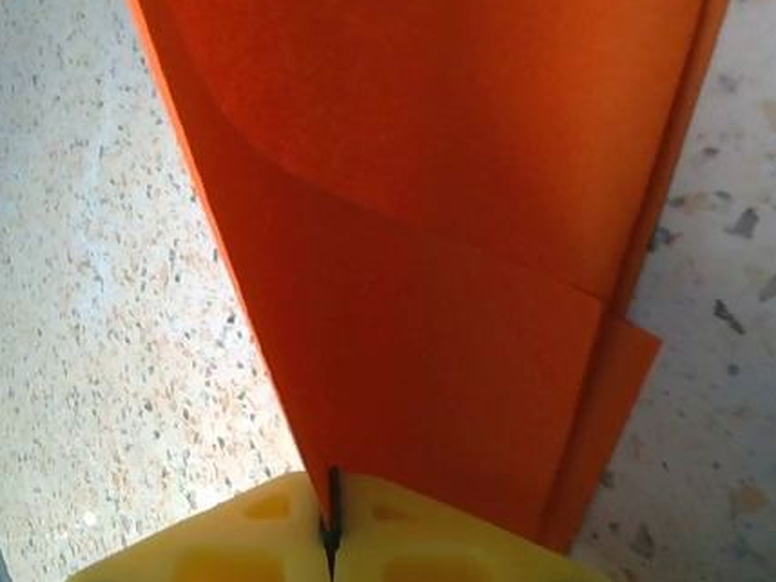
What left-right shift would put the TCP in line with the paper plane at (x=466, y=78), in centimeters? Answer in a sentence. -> The side-to-side move that centers the gripper on the paper plane at (x=466, y=78) is 1.8 centimeters right.
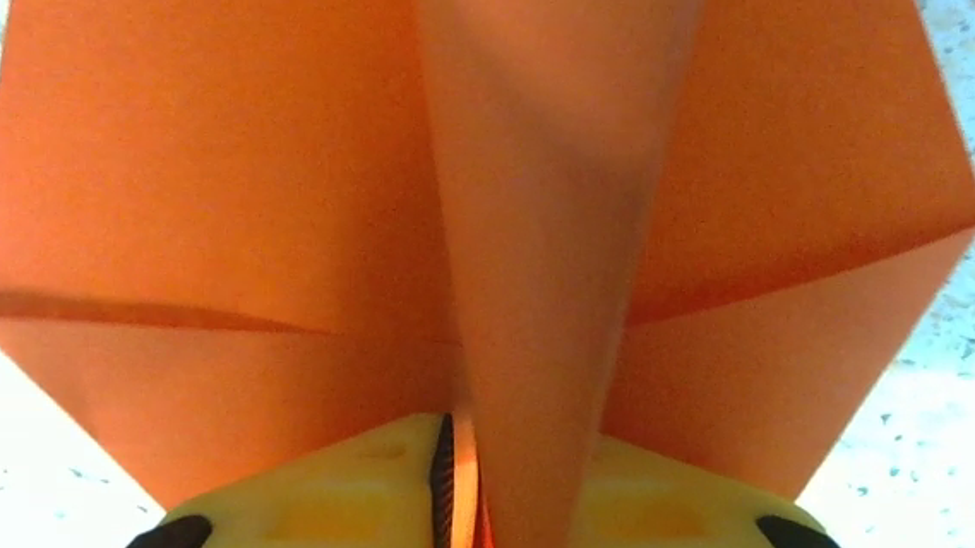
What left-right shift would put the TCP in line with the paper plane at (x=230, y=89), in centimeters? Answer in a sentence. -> The side-to-side move that centers the gripper on the paper plane at (x=230, y=89) is 3.0 centimeters left.
